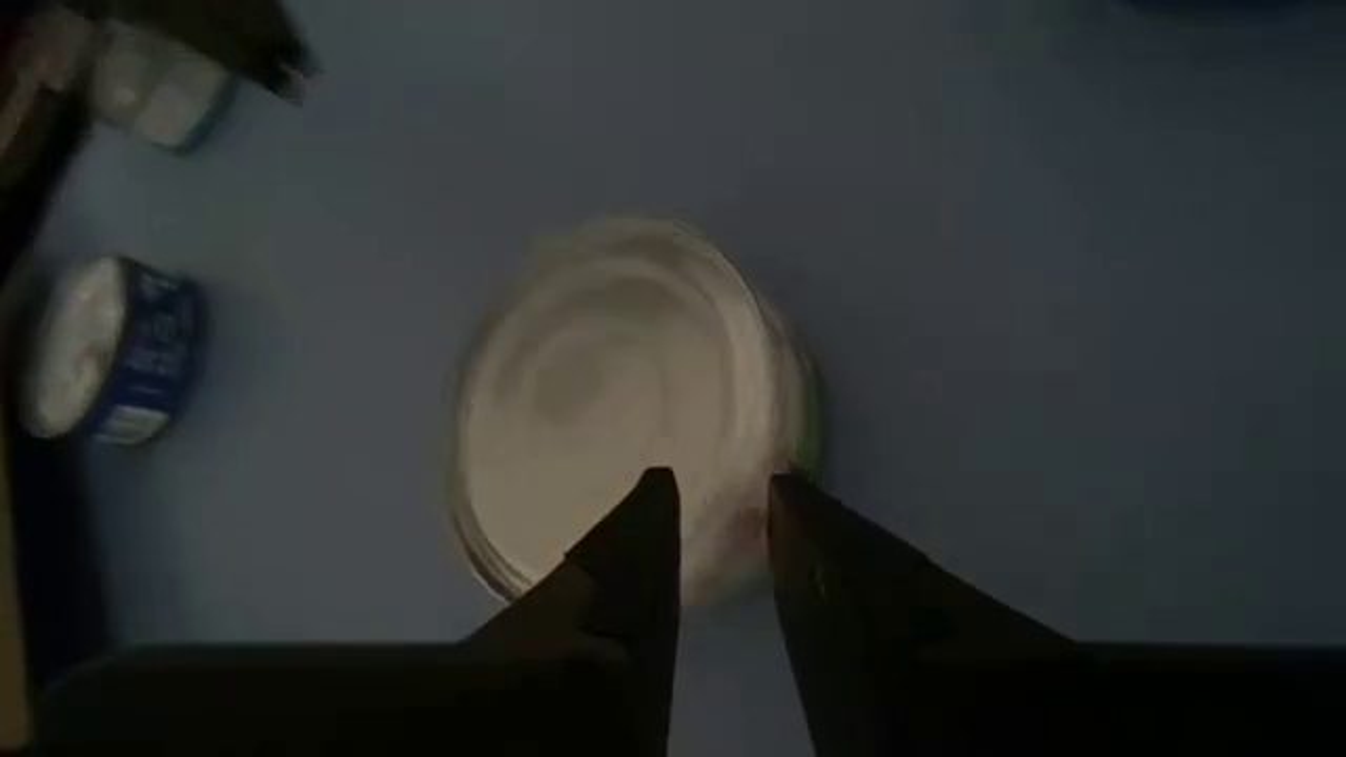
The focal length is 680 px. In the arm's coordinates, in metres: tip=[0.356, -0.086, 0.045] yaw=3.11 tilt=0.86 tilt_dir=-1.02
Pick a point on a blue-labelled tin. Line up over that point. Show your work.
Blue-labelled tin: at (118, 333)
Where the gripper would land: (832, 531)
Gap right in the picture ≈ -0.274 m
Gap up in the picture ≈ 0.092 m
Picture right, in the arm's axes = (cos(yaw), sin(yaw)) = (cos(3.11), sin(3.11)) = (-1.000, 0.032)
Picture up, in the arm's axes = (-sin(yaw), cos(yaw)) = (-0.032, -1.000)
Move = gap right × picture right + gap up × picture up = -0.274 × (-1.000, 0.032) + 0.092 × (-0.032, -1.000) = (0.271, -0.101) m
Target = tip + move = (0.356, -0.086) + (0.271, -0.101) = (0.627, -0.187) m
Length of the move = √(0.271² + (-0.101)²) = 0.289 m
Already lined up (within 0.02 m)? 0.289 ≥ 0.02, so no
